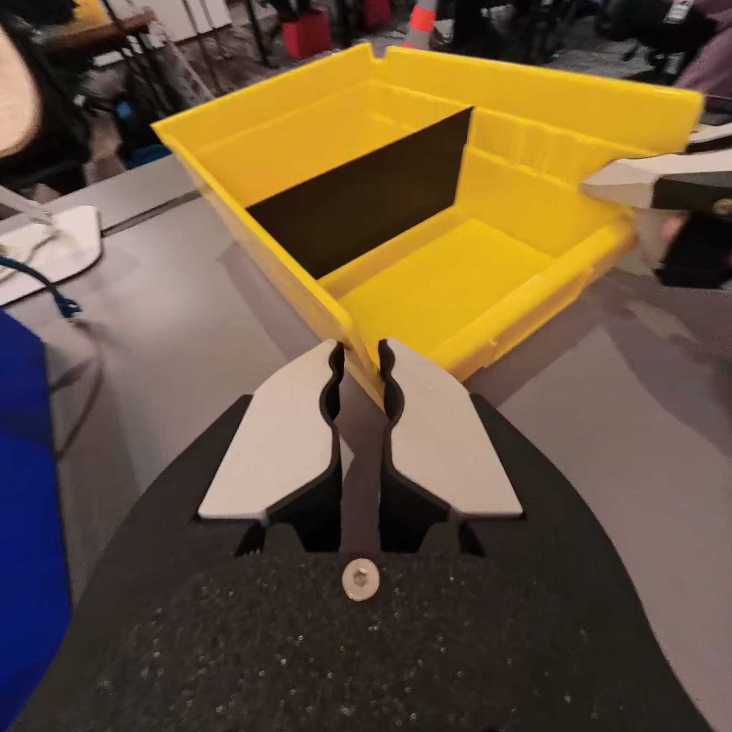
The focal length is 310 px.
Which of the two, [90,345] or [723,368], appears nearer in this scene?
[723,368]

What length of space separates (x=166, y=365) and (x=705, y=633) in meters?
0.33

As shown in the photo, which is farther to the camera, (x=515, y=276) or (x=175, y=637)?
(x=515, y=276)

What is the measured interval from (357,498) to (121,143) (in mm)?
2284

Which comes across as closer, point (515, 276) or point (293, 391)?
point (293, 391)

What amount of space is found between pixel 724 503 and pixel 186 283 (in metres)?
0.40

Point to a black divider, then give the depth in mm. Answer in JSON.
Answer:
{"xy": [356, 194], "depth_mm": 228}

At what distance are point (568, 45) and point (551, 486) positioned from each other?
12.119ft

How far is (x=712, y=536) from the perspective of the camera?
13.7 cm

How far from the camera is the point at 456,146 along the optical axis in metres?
0.25

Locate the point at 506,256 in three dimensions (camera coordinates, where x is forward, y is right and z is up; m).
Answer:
(0.253, 0.116, 0.091)

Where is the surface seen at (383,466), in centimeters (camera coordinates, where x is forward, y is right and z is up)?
(7.7, 0.4, -2.5)

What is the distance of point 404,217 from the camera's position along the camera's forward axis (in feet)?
0.89

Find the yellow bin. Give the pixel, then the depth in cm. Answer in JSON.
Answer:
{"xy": [447, 277], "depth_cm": 24.7}

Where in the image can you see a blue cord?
[43, 281]

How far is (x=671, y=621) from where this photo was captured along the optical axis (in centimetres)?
12.4

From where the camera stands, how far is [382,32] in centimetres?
337.4

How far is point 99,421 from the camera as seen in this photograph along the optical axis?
21.8 centimetres

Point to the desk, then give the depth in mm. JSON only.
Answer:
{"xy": [178, 317], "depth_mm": 268}

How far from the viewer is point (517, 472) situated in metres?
0.07

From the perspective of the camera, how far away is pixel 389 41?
3.13 metres
